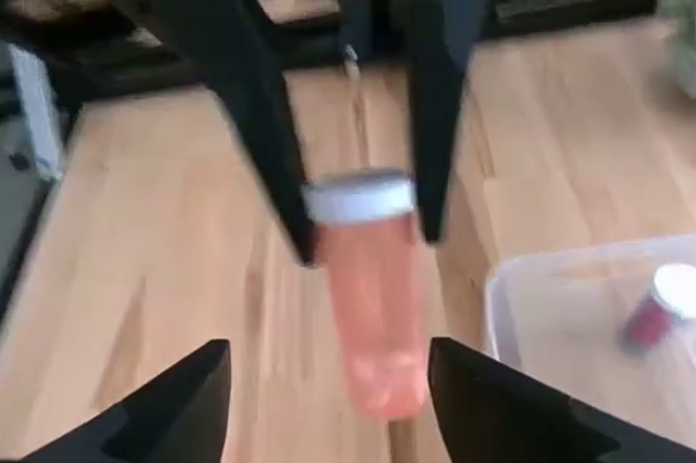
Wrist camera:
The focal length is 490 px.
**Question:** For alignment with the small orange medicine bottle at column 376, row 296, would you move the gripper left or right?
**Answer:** Right.

